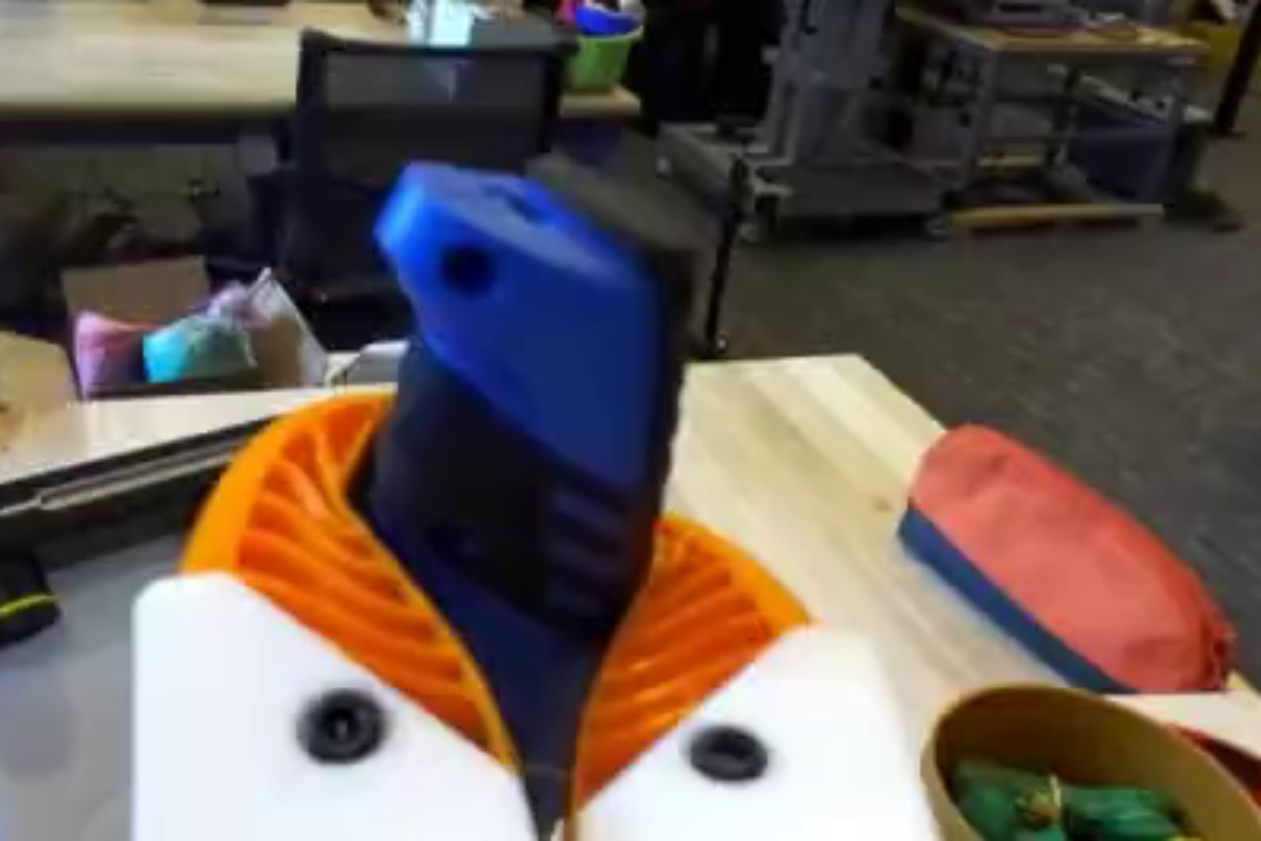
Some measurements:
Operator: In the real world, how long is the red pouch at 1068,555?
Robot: 0.234 metres
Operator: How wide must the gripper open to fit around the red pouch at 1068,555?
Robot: 0.104 metres
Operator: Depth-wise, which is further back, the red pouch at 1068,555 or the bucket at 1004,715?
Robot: the red pouch
